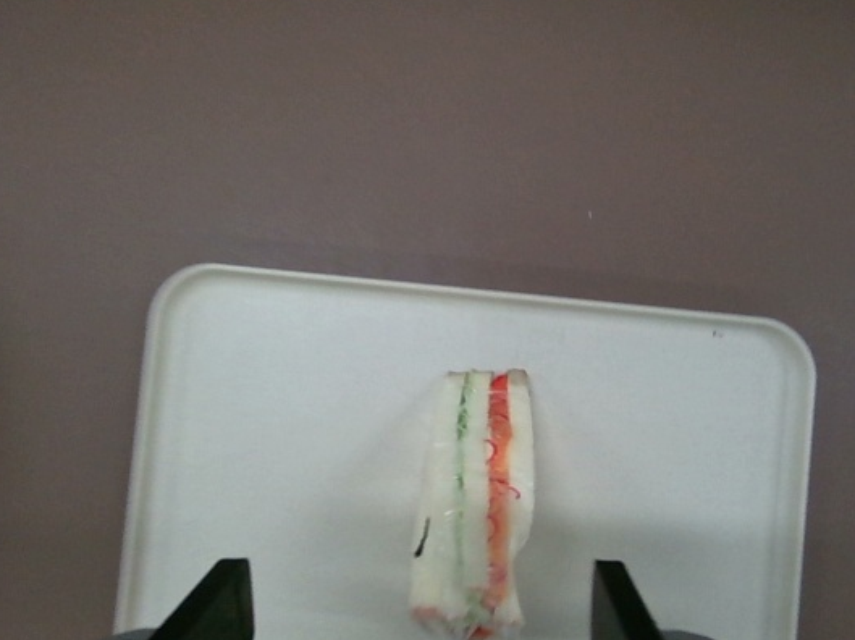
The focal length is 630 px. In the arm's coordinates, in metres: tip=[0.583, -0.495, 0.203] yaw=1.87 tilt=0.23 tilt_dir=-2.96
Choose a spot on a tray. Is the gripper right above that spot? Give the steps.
Tray: pixel (291, 383)
Where the gripper would land: (439, 499)
Error right in the image ≈ -0.084 m
Error up in the image ≈ 0.059 m
Image right, in the arm's axes = (cos(yaw), sin(yaw)) = (cos(1.87), sin(1.87)) = (-0.295, 0.956)
Image up, in the arm's axes = (-sin(yaw), cos(yaw)) = (-0.956, -0.295)
Move = error right · image right + error up · image up = -0.084 · (-0.295, 0.956) + 0.059 · (-0.956, -0.295) = (-0.032, -0.098) m
Goal = tip + move = (0.583, -0.495) + (-0.032, -0.098) = (0.551, -0.593) m
Distance to move = √((-0.032)² + (-0.098)²) = 0.103 m
Lined up (within 0.02 m)? 0.103 ≥ 0.02, so no
